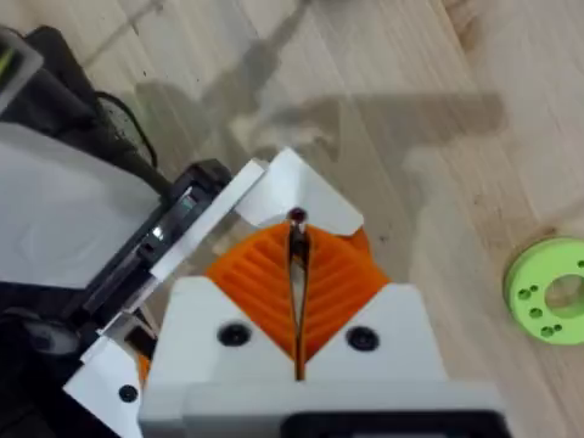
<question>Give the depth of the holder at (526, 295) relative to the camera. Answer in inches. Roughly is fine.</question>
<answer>14 in</answer>
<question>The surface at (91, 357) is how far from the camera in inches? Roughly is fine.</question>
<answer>9 in</answer>
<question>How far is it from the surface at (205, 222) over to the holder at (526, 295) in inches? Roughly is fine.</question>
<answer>11 in</answer>
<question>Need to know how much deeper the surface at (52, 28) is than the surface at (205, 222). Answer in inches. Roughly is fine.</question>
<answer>6 in</answer>
